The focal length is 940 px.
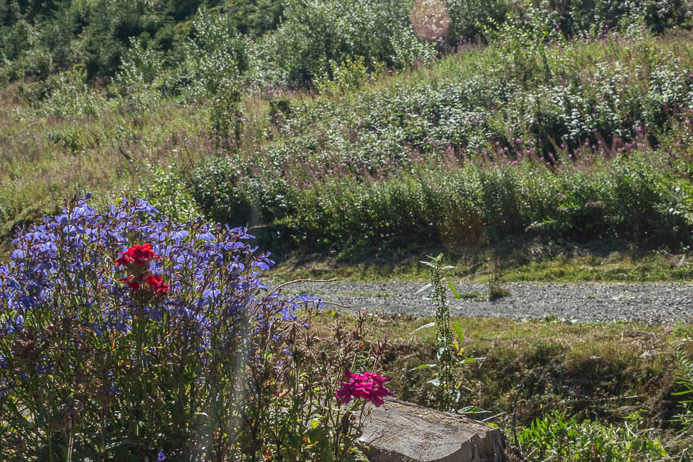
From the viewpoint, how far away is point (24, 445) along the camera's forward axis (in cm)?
221

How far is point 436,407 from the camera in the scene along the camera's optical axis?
548 centimetres

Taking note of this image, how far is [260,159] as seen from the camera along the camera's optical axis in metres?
14.8

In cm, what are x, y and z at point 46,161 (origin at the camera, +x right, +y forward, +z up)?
(-600, 2040, 135)

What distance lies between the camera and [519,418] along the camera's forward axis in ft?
18.6

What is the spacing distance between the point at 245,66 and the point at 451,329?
78.0 ft

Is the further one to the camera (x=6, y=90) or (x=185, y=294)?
(x=6, y=90)

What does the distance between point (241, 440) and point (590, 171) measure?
377 inches

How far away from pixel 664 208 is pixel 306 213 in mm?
4925

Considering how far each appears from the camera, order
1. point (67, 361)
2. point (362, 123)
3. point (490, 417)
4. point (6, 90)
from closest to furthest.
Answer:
point (67, 361) < point (490, 417) < point (362, 123) < point (6, 90)

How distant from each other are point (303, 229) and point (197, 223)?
392 inches

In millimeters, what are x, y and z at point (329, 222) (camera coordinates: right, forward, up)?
(-204, 12438, 102)

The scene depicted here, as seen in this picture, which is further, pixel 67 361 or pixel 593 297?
pixel 593 297

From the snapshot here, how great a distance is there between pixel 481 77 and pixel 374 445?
14.1 m

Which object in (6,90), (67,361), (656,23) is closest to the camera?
(67,361)

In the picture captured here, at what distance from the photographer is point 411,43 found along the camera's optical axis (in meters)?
22.0

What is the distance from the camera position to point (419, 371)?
607cm

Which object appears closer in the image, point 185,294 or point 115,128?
point 185,294

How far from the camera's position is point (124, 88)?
1189 inches

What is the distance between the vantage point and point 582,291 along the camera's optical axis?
8546 mm

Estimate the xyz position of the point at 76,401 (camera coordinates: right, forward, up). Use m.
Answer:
(-0.58, 2.12, -0.37)

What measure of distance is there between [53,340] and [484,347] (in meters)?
4.53

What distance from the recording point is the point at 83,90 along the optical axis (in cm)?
3130
